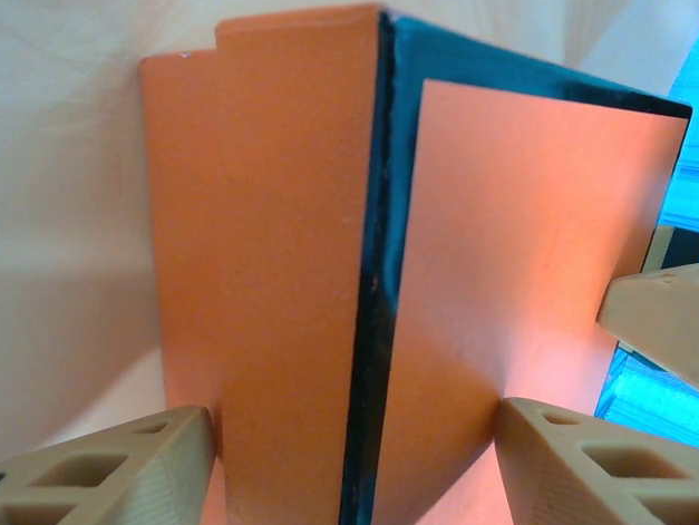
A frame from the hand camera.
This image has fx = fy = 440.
> Give me the direct distance from the spot at <392, 123> to the box near <273, 275>.
0.028m
> Give me the direct distance from the spot at <423, 464> to the spot at <95, 482>.
0.056m
> Give me the direct distance from the spot at <220, 133> to the spot at <256, 459>.
0.055m
> Give me the direct distance from the spot at <449, 28> to the spot at <45, 264>.
0.140m
